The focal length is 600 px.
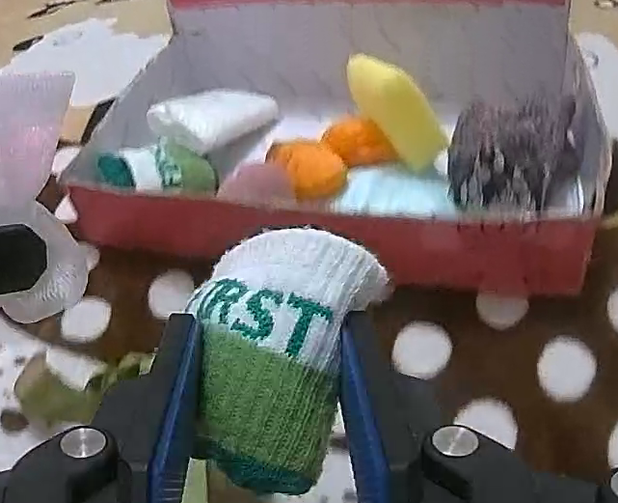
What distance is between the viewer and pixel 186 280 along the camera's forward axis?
0.31 metres

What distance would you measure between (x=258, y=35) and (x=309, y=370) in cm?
33.1

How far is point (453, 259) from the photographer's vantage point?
0.871ft

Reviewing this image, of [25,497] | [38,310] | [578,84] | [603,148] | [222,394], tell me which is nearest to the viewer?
[25,497]

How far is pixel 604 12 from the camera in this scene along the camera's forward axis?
0.59 m

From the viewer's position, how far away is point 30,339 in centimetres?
28.2

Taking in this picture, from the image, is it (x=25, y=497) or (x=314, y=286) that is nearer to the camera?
(x=25, y=497)

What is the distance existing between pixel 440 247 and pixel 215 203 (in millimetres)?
106

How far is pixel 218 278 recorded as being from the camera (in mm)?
126

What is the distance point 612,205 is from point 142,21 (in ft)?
1.98

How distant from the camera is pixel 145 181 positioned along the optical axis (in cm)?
31.7

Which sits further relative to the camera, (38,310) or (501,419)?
(501,419)

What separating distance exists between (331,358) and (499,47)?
0.30 m

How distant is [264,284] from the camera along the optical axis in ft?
0.39

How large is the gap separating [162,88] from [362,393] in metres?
0.35

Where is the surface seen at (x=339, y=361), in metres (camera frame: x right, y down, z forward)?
(0.006, 0.022, 0.116)

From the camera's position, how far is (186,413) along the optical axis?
0.328 ft

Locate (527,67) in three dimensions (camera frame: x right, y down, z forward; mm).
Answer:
(144, -116, 355)

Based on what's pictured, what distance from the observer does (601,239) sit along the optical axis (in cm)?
29.0

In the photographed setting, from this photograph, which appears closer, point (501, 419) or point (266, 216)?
point (501, 419)

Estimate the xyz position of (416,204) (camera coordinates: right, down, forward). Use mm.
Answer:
(52, -22, 285)

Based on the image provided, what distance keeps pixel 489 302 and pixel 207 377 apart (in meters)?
0.19

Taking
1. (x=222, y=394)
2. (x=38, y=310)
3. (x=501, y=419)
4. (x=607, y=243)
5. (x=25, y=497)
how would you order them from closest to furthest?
(x=25, y=497)
(x=222, y=394)
(x=38, y=310)
(x=501, y=419)
(x=607, y=243)
